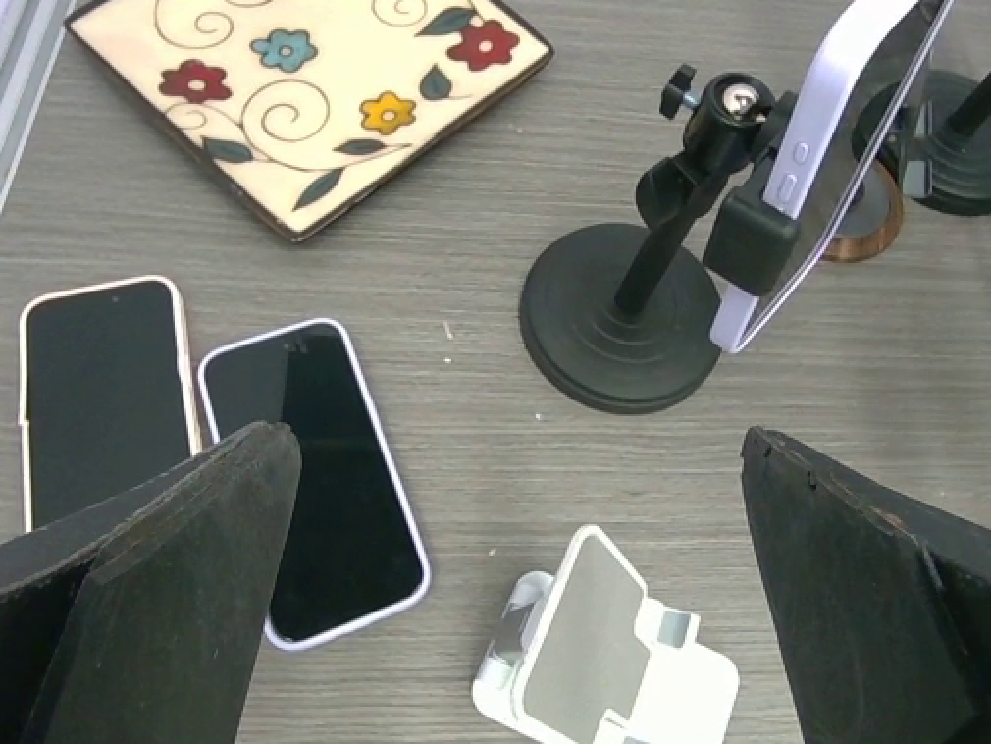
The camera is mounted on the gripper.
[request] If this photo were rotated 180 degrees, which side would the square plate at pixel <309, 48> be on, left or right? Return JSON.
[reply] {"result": "right"}
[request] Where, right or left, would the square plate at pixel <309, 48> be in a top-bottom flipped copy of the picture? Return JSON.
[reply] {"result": "left"}
